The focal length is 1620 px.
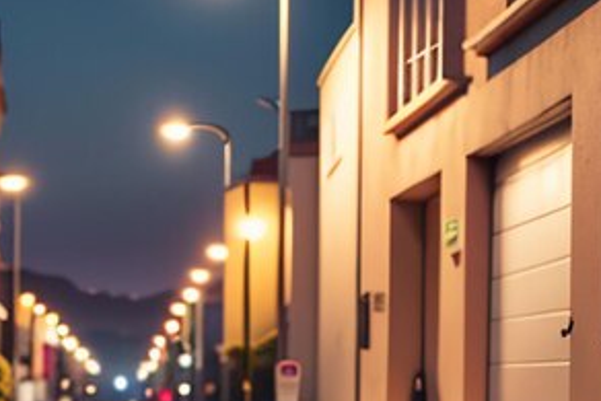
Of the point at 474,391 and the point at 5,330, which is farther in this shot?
the point at 5,330

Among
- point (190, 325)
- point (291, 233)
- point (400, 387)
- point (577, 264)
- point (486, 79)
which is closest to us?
point (577, 264)

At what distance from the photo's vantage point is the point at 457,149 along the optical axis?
825 inches

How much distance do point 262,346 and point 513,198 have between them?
116ft

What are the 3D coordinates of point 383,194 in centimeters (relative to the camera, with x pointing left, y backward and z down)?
(-129, -2552, -9)

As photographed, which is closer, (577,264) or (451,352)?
(577,264)

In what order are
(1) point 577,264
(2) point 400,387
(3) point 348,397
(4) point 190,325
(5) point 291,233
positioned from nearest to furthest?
1. (1) point 577,264
2. (2) point 400,387
3. (3) point 348,397
4. (5) point 291,233
5. (4) point 190,325

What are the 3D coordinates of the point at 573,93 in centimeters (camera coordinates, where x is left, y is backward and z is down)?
(-262, -1600, -102)

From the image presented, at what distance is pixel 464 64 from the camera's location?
20.7 m

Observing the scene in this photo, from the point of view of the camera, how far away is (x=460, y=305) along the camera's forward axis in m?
20.8

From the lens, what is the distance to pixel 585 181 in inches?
609

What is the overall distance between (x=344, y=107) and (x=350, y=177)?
1814mm

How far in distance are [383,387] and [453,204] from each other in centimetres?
431

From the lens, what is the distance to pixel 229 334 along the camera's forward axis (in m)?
63.3

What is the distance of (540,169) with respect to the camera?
18364 millimetres

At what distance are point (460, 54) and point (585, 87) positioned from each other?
17.6ft

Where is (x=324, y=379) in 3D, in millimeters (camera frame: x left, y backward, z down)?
(-513, -34911, 3850)

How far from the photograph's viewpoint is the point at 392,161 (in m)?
25.2

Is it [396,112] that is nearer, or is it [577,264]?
[577,264]

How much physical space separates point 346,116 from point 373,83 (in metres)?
4.74

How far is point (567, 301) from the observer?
17.2 m

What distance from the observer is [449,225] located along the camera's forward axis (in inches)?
838

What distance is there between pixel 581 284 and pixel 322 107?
20810 millimetres
